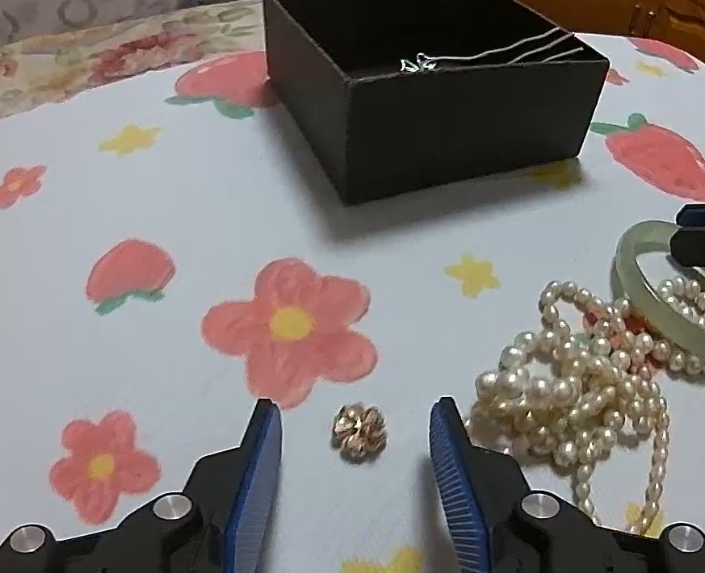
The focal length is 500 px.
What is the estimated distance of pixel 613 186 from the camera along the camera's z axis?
217 mm

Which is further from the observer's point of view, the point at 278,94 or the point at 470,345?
the point at 278,94

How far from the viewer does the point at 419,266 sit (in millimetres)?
179

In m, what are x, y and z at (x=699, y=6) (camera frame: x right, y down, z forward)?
(0.939, -0.764, 0.942)

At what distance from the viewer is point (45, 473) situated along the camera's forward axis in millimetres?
122

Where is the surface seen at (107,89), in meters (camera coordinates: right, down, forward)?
(-0.156, -0.125, 0.270)

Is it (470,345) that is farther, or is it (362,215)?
(362,215)

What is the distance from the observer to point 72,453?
12.7 cm

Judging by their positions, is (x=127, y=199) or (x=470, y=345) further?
(x=127, y=199)

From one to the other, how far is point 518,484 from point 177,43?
3.804 ft

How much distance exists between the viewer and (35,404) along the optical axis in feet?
0.449

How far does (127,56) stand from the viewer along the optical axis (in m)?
0.962

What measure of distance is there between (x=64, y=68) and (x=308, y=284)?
1.135 m

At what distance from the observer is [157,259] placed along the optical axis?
0.585 ft

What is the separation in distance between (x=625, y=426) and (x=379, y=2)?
0.248 m

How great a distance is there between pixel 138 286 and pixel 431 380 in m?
0.108

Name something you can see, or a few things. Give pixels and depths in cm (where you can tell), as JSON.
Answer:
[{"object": "black box", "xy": [431, 95], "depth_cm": 16.9}, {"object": "small gold flower-shaped ornament", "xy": [358, 432], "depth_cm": 13.5}, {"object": "pale green jade bangle", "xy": [681, 333]}]

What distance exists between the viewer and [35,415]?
0.440 feet
